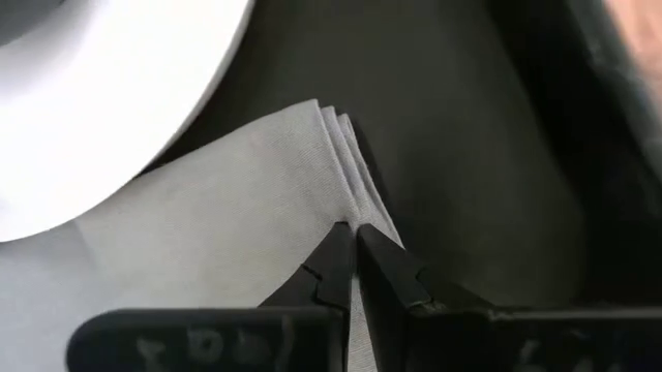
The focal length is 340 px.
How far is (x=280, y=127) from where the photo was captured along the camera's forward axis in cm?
12.0

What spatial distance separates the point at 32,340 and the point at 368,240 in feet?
0.512

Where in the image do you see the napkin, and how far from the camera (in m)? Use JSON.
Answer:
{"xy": [238, 196], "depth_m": 0.124}

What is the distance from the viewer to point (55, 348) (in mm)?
141

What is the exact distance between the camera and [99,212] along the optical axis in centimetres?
13.4

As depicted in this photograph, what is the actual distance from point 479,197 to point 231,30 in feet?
0.331

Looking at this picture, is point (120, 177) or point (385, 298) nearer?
point (385, 298)

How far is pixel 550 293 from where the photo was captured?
0.109 metres

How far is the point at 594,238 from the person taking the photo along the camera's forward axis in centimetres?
10.6

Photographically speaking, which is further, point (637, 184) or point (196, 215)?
point (196, 215)

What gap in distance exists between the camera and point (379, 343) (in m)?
0.082

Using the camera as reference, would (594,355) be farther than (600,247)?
No

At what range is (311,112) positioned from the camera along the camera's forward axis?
0.386 feet

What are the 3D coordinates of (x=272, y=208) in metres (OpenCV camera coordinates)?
(-0.020, 0.009, 0.121)

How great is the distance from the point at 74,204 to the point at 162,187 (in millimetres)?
32

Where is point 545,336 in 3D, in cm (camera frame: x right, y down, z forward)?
(2.2, 1.6, 3.4)

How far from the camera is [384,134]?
0.119 meters
